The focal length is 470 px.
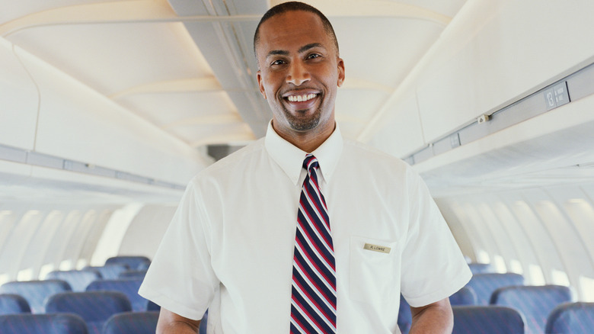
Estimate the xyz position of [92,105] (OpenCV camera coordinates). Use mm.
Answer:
(-2255, -676, 5141)

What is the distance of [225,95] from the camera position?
6.93 m

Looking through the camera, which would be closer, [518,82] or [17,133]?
[518,82]

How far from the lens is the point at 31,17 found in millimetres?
3602

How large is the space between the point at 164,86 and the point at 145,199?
510cm

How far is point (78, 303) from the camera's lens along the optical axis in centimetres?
458

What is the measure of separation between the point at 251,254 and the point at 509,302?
3377 millimetres

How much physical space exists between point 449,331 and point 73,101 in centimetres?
428

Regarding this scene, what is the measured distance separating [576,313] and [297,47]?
2.70m

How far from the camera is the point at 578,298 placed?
19.4 feet

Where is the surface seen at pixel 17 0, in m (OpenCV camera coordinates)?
(-2.03, -1.21, 3.38)

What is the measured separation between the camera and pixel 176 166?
9.10 m

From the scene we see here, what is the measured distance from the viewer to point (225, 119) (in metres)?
8.19

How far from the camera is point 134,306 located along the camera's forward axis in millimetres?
6281

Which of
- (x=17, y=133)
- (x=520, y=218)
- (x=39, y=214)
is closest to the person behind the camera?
(x=17, y=133)

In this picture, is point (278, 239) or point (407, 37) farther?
point (407, 37)

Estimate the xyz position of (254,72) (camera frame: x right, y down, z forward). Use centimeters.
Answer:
(-42, -94, 464)

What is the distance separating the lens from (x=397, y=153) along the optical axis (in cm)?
538

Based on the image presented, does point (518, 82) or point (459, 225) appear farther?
point (459, 225)

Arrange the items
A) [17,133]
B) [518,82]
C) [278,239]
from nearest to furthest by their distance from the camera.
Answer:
[278,239]
[518,82]
[17,133]

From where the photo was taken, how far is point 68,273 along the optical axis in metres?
7.57

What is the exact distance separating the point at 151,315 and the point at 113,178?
9.36ft

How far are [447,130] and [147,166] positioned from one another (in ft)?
16.3
